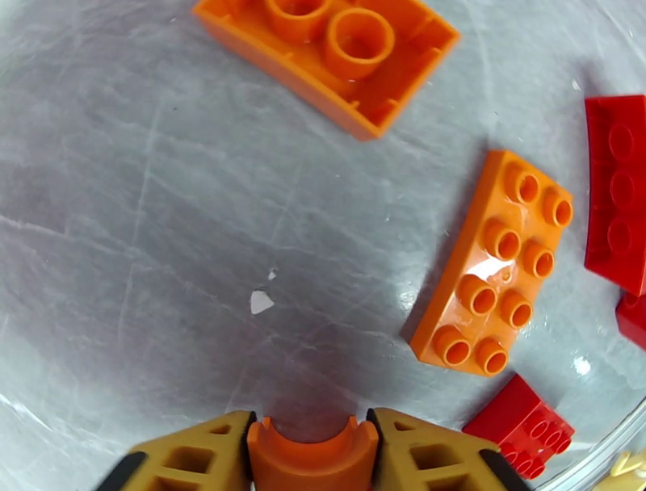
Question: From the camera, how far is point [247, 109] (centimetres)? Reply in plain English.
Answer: Point [247, 109] sits 8.0 centimetres from the camera.

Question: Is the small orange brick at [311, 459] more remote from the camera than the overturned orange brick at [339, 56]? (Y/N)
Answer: Y

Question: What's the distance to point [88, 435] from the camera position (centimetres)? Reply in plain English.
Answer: Point [88, 435] appears at a camera distance of 10.8 centimetres.

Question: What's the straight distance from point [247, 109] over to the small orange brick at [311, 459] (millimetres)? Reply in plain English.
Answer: Point [247, 109] and the small orange brick at [311, 459] are 94 millimetres apart.

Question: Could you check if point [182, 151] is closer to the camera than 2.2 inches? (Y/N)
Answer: N

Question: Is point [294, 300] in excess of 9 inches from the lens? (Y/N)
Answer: N

